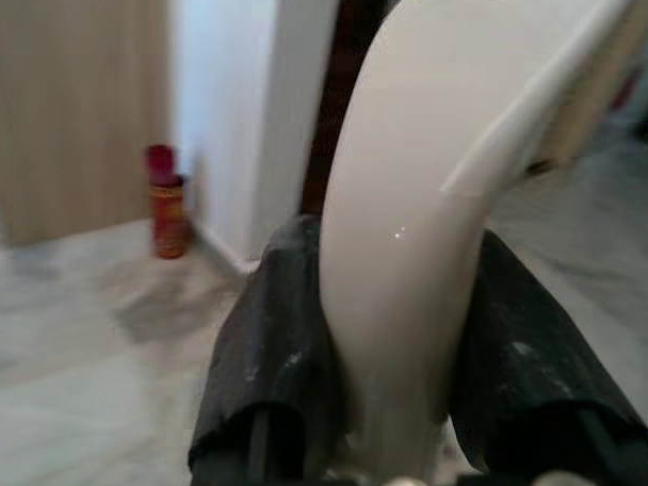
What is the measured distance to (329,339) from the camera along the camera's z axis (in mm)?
62

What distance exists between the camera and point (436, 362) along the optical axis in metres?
0.06

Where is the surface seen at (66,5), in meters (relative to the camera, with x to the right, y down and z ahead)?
(-0.541, -0.499, 0.896)

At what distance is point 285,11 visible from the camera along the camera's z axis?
783mm

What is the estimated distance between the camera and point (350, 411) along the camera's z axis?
6.6cm

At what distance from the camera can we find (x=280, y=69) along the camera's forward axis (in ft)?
2.75

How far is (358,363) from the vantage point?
6.2 centimetres

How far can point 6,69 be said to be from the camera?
2.940 feet

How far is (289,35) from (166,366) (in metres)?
0.72

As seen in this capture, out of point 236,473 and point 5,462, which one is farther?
point 5,462

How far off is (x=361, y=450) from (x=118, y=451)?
898 mm

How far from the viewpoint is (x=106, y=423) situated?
82.6 cm

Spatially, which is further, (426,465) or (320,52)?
(320,52)

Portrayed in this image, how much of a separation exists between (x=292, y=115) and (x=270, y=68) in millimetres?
113

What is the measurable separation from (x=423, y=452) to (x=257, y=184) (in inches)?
36.35

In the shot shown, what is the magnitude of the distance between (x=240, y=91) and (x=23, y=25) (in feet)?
1.48

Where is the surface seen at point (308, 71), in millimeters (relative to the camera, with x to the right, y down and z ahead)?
(-32, -350, 878)

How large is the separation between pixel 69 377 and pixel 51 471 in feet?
0.57

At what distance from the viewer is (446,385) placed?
65 millimetres

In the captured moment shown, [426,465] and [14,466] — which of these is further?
[14,466]

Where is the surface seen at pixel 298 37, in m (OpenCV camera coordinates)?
(-0.048, -0.395, 0.825)
